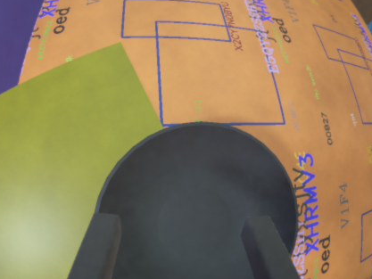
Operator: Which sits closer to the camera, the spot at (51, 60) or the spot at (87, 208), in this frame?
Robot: The spot at (87, 208)
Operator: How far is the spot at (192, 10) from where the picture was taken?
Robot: 10.6 in
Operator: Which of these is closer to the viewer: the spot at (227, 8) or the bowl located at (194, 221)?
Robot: The bowl located at (194, 221)
